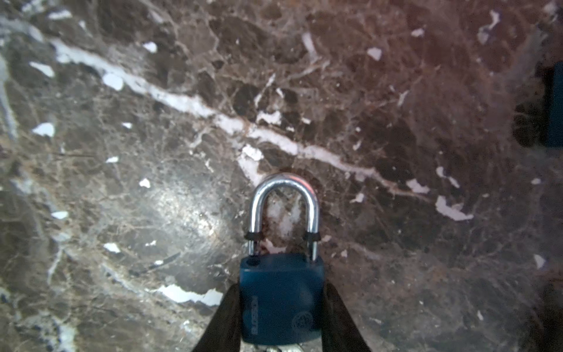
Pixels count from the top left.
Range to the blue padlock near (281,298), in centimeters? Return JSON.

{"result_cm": 8}

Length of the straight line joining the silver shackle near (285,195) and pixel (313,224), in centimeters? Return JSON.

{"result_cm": 2}

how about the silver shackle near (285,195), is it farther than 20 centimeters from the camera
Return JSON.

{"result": false}

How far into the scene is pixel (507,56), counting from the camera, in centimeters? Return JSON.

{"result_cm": 9}

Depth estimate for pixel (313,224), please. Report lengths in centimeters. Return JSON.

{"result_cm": 9}

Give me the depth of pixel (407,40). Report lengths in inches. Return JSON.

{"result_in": 3}

